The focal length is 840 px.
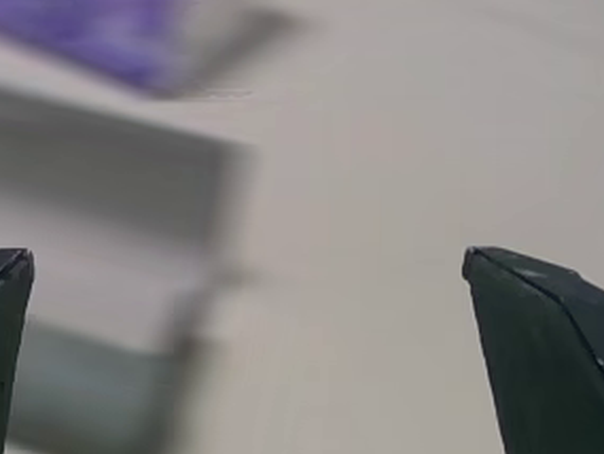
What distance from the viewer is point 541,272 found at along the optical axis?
0.377 ft

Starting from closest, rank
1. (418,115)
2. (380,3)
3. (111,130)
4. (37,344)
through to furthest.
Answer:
(37,344), (111,130), (418,115), (380,3)

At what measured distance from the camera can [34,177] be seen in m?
0.261

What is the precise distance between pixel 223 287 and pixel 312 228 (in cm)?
4.9

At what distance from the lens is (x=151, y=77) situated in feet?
1.147

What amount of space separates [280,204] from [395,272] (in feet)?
0.160

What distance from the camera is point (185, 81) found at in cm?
36.6

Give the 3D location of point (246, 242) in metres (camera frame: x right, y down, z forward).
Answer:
(-0.019, 0.005, 0.286)

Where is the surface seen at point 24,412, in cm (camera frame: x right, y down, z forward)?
(-6.6, 4.5, 19.4)

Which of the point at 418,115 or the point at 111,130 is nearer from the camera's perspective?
the point at 111,130

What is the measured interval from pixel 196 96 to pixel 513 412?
0.273 meters

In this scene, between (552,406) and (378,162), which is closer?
(552,406)

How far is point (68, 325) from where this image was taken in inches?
9.22

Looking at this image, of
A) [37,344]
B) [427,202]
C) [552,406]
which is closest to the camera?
[552,406]

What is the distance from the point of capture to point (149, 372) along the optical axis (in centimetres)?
19.5

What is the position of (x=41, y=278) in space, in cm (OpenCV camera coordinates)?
(-8.0, 1.6, 24.9)

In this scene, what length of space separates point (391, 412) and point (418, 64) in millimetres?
234

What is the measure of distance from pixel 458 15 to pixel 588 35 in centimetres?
7.3

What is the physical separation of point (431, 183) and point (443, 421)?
123mm

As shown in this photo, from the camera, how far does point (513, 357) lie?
114mm

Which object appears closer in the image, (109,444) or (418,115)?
(109,444)

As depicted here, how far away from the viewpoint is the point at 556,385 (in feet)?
0.338

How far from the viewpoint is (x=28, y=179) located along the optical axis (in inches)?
10.31
